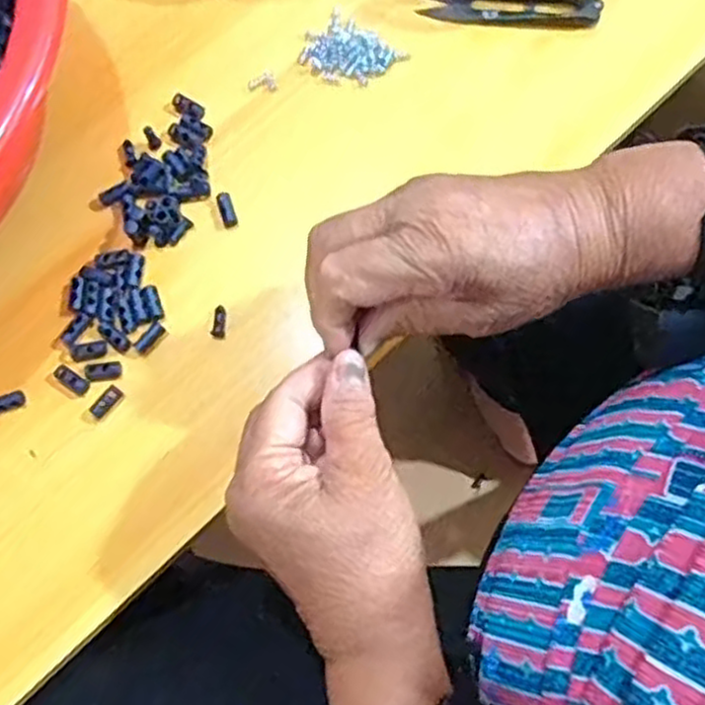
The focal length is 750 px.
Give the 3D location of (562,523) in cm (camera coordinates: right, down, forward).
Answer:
(8.5, 6.9, 30.3)

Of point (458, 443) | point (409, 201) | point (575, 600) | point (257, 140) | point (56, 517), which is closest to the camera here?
point (575, 600)

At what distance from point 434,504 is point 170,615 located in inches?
19.05

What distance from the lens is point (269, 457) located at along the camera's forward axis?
0.306 m

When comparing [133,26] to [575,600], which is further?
[133,26]

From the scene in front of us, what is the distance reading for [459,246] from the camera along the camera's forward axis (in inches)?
11.04

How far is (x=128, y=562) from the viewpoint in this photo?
0.377 metres

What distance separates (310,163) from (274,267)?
6.6 cm

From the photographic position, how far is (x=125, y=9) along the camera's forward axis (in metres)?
0.453

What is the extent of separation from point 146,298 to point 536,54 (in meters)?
0.263

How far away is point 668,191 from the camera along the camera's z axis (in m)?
0.295

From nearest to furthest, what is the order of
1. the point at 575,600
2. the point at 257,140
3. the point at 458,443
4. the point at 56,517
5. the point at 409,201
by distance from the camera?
the point at 575,600, the point at 409,201, the point at 56,517, the point at 257,140, the point at 458,443

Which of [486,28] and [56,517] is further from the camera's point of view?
[486,28]

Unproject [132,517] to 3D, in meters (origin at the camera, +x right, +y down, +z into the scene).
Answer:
(-0.112, 0.085, 0.383)

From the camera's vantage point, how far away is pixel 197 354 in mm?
400

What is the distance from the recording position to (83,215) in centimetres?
42.1

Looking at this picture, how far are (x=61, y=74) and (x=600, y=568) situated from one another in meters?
0.394

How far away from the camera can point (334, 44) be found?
1.424 ft

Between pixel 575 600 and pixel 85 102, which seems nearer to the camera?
pixel 575 600

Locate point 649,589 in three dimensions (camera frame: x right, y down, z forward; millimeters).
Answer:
(92, 74, 233)

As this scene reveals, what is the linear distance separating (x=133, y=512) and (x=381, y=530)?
0.158 m

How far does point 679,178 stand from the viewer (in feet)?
0.976
